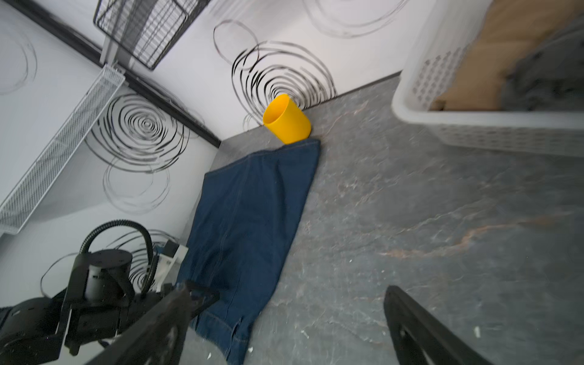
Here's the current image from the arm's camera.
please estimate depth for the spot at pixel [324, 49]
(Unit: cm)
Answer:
45.4
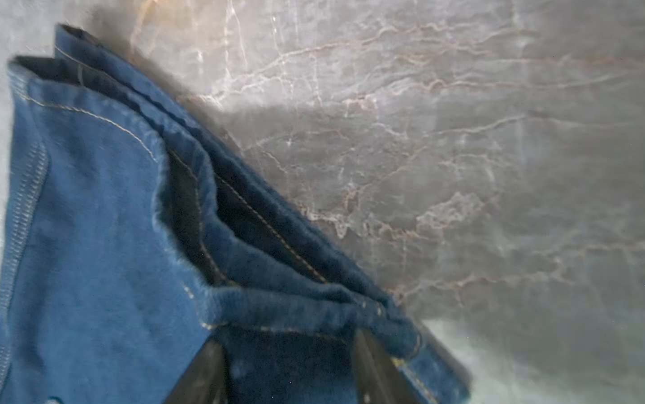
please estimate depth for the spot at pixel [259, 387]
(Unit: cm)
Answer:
9.5
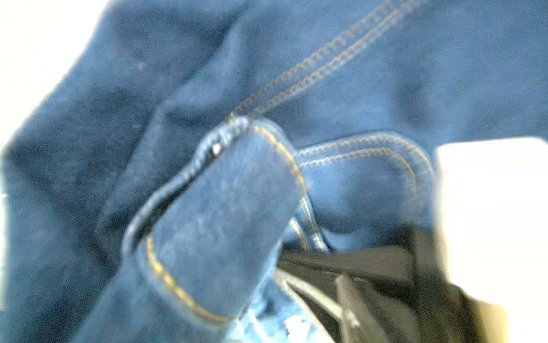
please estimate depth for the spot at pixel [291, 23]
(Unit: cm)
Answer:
7.2
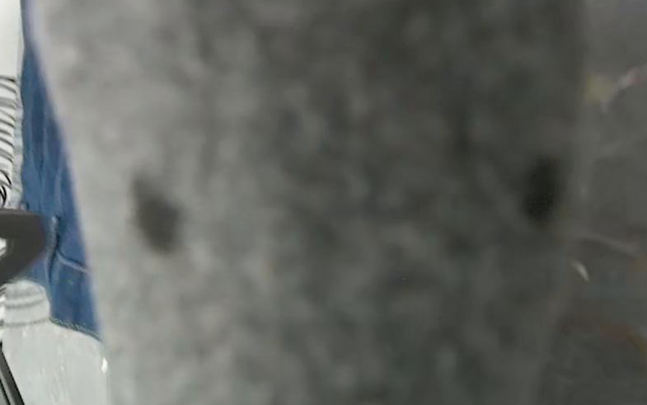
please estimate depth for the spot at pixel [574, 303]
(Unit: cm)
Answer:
13.2
